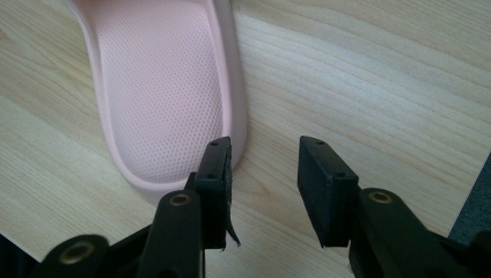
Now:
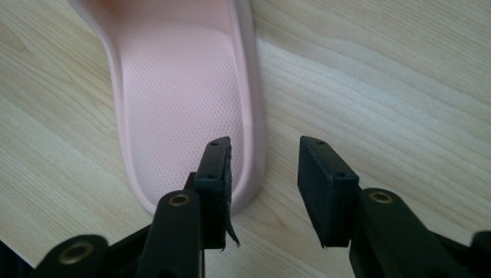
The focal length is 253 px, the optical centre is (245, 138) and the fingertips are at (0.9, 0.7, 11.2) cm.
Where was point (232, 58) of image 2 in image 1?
[207, 28]
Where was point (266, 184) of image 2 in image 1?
[249, 153]
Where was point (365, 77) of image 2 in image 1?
[343, 42]
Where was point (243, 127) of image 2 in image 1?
[222, 102]
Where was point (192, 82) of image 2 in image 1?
[169, 56]
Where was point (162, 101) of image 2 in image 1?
[140, 76]
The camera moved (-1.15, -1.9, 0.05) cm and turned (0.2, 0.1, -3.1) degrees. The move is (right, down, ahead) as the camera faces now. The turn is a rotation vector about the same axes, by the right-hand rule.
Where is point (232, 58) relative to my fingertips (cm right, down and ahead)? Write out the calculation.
Same point in image 1: (207, 28)
Lens distortion: small
Corrected for the turn = (207, 28) rotated by (-0.2, -0.1, 3.1) degrees = (213, 27)
Disparity in y = 27 - 58 = -31 px
Pixels from centre = 27 - 138 = -111 px
Depth = (focal length · move down - pixels from centre · move ahead) / disparity = (253 · (-1.9) - (-111) · 0.05) / (-31) = (-480.7 - (-5.55)) / (-31) = -475.15 / (-31) = 15.3 cm
Right of the camera = (x - centre x) · depth / focal length = (232 - 245) · 15.3 / 253 = -0.8 cm
Down from the camera = (y - centre y) · depth / focal length = (58 - 138) · 15.3 / 253 = -4.8 cm
From the fingertips = (right, down, depth) - fingertips = (-0.8, -4.8, 15.3) - (0.9, 0.7, 11.2) = (-1.7, -5.5, 4.1) cm
Between the fingers? no
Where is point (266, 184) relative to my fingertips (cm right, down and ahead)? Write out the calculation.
Same point in image 1: (249, 153)
Lens distortion: small
Corrected for the turn = (249, 153) rotated by (-0.2, -0.1, 3.1) degrees = (248, 154)
Disparity in y = 154 - 184 = -30 px
Pixels from centre = 154 - 138 = 16 px
Depth = (focal length · move down - pixels from centre · move ahead) / disparity = (253 · (-1.9) - 16 · 0.05) / (-30) = (-480.7 - 0.8) / (-30) = -481.5 / (-30) = 16.1 cm
Right of the camera = (x - centre x) · depth / focal length = (266 - 245) · 16.1 / 253 = 1.3 cm
Down from the camera = (y - centre y) · depth / focal length = (184 - 138) · 16.1 / 253 = 2.9 cm
From the fingertips = (right, down, depth) - fingertips = (1.3, 2.9, 16.1) - (0.9, 0.7, 11.2) = (0.4, 2.2, 4.9) cm
Between the fingers? no
